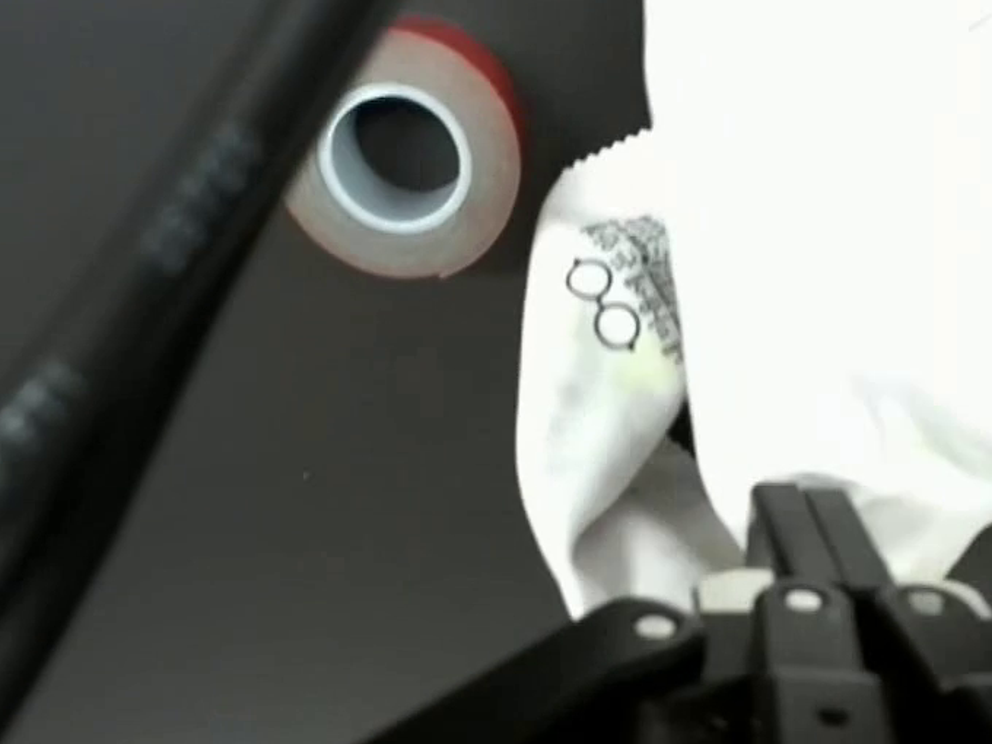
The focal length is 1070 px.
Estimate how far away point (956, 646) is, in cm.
11.7
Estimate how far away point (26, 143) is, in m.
0.249
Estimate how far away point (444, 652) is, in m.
0.326
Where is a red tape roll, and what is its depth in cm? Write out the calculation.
Pixel: (409, 234)
Opposite edges: (354, 266), (494, 56)
Size in pixels = √((494 - 354)² + (266 - 56)²) = 252 px
Real size ≈ 5.5 cm
Distance = focal length · real size / size in pixels = 1070 · 5.5 / 252 = 23.4 cm
